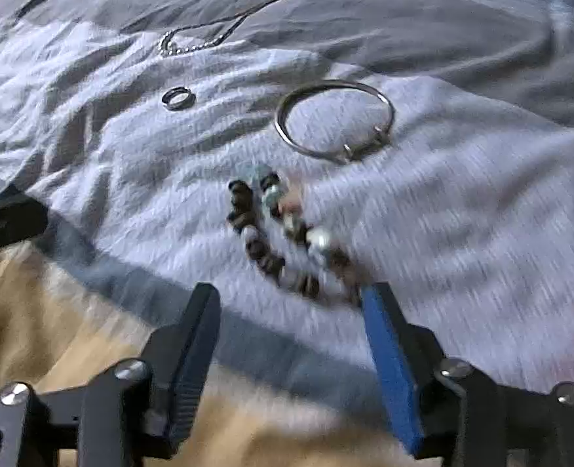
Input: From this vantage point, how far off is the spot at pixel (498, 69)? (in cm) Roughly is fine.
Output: around 24 cm
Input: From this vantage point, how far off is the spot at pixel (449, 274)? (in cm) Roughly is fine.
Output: around 17 cm
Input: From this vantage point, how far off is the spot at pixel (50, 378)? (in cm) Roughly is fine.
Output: around 16 cm
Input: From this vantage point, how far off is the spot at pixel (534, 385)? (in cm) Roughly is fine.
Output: around 14 cm
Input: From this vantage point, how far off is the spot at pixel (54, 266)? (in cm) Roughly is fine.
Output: around 19 cm
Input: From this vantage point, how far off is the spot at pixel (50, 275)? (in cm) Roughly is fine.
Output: around 19 cm
